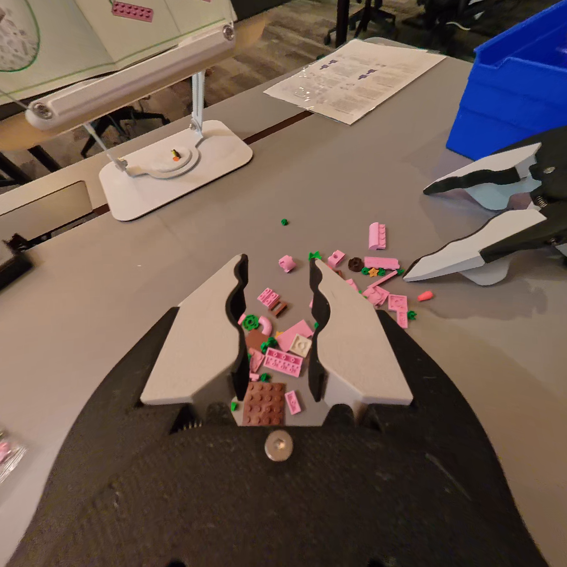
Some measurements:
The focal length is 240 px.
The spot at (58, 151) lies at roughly 74.8 inches from the camera.
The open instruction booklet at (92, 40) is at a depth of 8.1 inches.
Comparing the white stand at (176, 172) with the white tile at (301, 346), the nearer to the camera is the white tile.
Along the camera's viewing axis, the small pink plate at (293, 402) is 7.5 inches out.
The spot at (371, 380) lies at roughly 2.6 inches from the camera.
